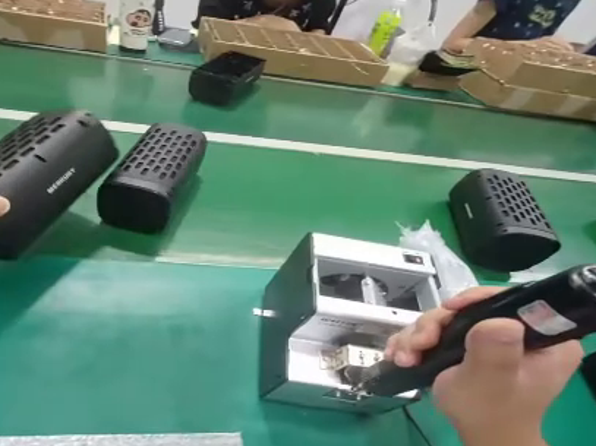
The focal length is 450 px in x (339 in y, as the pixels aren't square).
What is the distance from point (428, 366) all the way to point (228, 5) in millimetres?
1530

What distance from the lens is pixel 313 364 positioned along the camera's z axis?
411 millimetres

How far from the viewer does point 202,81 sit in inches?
39.69

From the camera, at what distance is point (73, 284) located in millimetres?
480

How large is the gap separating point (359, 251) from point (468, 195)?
467mm

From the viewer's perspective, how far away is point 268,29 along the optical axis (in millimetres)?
1383

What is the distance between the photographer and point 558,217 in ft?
3.647

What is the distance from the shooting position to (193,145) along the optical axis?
2.171ft

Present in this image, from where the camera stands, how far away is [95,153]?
1.613ft

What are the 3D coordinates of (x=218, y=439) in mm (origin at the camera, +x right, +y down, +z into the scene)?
(-69, 264, 380)

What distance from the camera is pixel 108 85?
3.857 ft

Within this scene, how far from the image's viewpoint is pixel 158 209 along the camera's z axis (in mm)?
554

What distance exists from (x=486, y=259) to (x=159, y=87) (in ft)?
3.107

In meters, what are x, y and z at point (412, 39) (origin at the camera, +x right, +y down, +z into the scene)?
(0.261, -0.591, 1.367)

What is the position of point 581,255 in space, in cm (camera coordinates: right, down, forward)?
(50.2, 9.2, 97.6)
